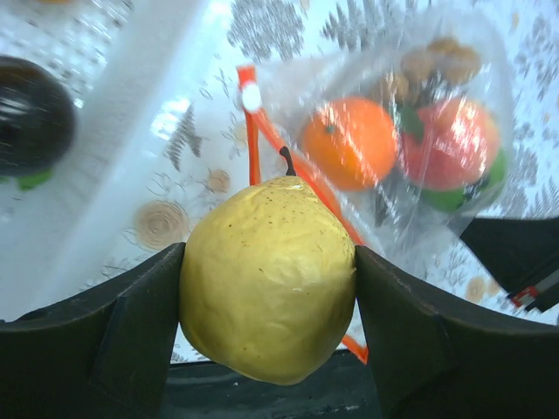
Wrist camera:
Question: Looking at the picture, what's the actual width of the orange fruit at x=350, y=137 (cm)?
Answer: ~7.4 centimeters

Question: Seen from the camera, which is farther off, the green ball at x=449, y=201 or the orange fruit at x=350, y=137?
Answer: The green ball

